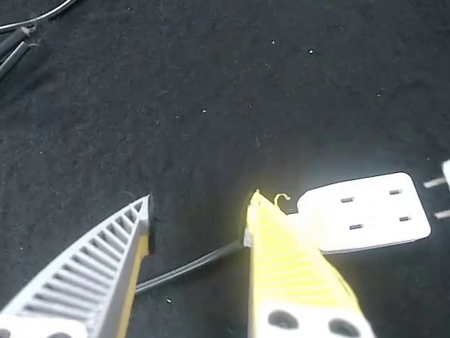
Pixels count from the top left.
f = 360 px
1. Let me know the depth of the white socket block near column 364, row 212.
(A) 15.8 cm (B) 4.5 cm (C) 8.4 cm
(A)
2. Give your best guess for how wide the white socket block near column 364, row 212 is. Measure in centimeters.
3.1 cm
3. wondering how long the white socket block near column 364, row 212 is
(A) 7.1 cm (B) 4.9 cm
(B)
